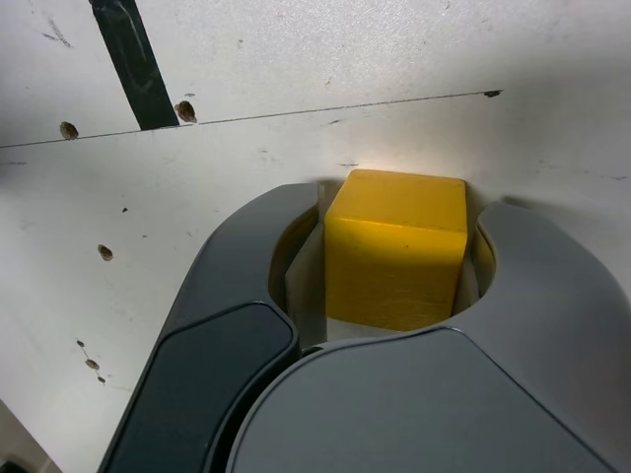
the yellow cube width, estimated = 1.5 inches.
